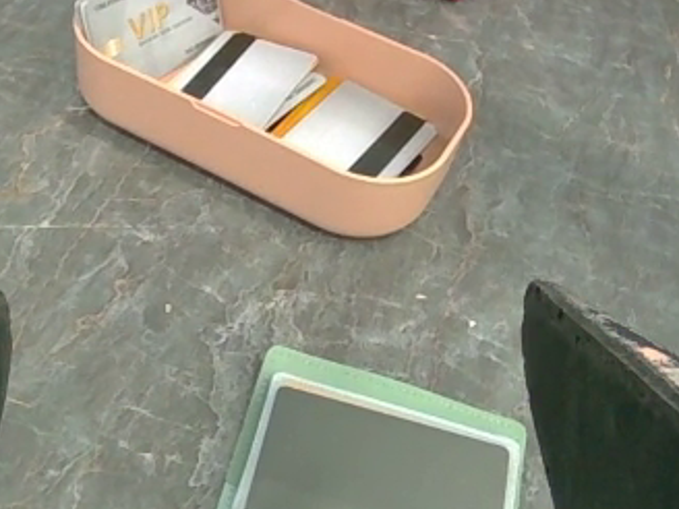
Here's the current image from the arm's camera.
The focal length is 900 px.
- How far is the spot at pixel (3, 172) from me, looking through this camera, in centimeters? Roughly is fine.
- 39 cm
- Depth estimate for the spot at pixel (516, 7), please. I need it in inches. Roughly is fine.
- 22 in
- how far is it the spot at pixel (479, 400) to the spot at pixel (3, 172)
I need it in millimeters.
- 230 mm
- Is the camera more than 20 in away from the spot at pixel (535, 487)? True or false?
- false
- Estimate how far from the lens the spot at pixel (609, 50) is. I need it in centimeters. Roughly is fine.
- 55 cm
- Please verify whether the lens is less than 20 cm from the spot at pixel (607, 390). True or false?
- true
